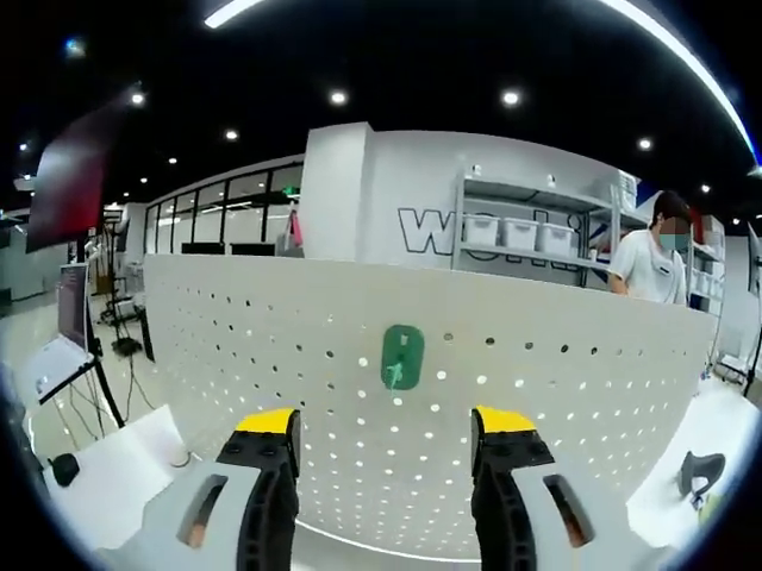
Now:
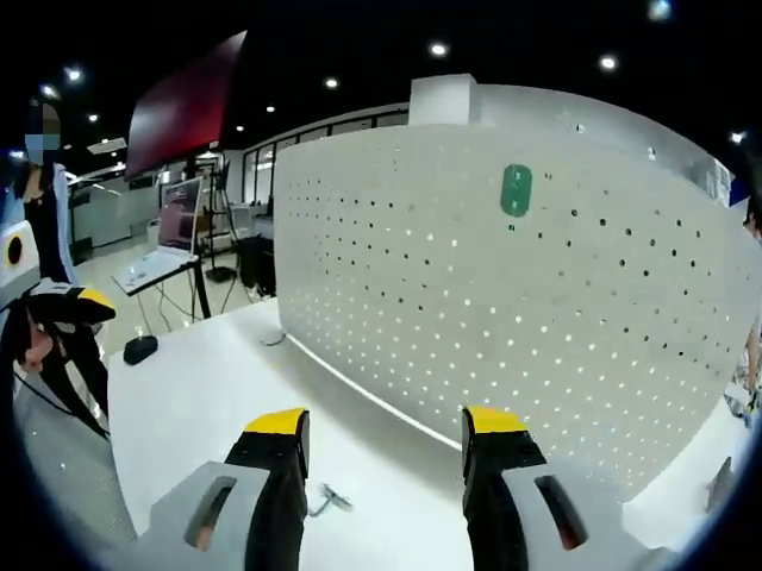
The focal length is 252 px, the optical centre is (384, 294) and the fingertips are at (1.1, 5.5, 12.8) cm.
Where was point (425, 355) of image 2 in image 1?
[350, 480]
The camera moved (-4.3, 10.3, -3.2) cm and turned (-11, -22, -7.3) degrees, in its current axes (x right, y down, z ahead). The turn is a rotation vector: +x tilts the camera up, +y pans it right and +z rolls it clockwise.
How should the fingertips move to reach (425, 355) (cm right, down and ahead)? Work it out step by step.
Same point in image 1: (350, 480)
Lens distortion: too large to triangulate
Depth ≈ 28.1 cm
Right of the camera ≈ 4.7 cm
Down from the camera ≈ 7.0 cm
From the fingertips = (right, down, depth) − fingertips = (4.7, 7.0, 28.1) − (1.1, 5.5, 12.8) = (3.6, 1.5, 15.3) cm
Is that point where the fingertips would close? no
